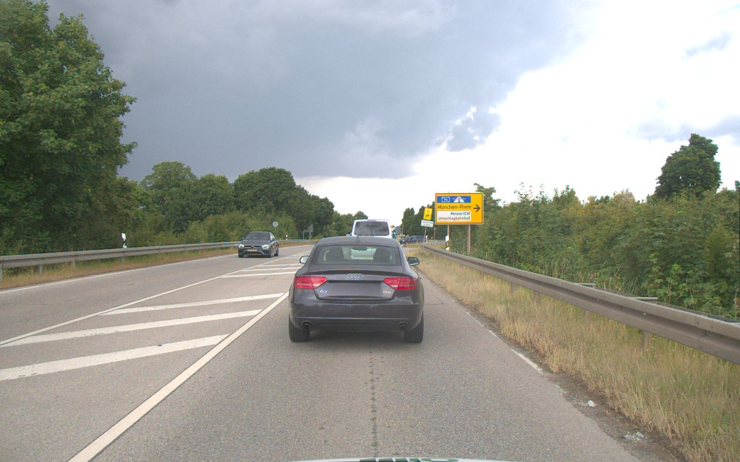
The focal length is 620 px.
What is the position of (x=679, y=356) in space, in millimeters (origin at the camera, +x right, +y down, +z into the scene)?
(2941, 1193, 6030)

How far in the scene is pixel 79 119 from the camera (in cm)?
2145

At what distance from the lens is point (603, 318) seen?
8.42 metres

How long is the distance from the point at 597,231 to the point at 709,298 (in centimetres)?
2842

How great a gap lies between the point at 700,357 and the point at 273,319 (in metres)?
6.76

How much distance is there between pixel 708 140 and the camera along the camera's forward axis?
122 feet

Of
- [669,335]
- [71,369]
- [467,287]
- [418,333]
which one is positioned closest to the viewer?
[669,335]

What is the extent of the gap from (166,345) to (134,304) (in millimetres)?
4834

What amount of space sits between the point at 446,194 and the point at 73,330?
925 inches

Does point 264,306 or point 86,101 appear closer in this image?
point 264,306

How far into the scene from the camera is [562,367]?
677cm

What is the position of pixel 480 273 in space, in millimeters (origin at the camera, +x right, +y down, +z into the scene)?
(2858, 1219, 17123)

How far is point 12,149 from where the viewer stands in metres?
20.7

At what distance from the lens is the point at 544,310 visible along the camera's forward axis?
9834 millimetres

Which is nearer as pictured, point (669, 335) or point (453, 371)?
point (669, 335)

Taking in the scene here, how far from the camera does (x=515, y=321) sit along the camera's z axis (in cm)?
949

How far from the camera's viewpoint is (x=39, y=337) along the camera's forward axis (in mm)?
8505

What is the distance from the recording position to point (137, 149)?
978 inches

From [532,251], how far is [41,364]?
1396 centimetres

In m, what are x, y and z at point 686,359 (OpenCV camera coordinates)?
(2.96, 1.20, 5.94)

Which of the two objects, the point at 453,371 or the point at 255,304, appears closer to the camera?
the point at 453,371

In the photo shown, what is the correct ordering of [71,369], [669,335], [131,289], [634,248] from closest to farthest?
1. [669,335]
2. [71,369]
3. [634,248]
4. [131,289]

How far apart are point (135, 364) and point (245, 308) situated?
4.99 meters
